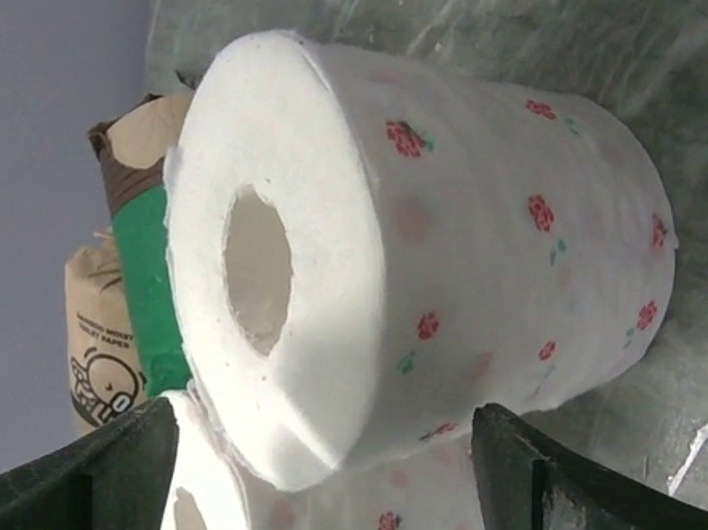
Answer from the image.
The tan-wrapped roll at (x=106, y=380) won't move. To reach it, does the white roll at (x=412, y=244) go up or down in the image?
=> down
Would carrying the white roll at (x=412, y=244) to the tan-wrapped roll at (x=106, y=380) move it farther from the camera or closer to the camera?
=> farther
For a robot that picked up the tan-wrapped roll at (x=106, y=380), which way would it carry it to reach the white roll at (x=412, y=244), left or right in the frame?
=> right
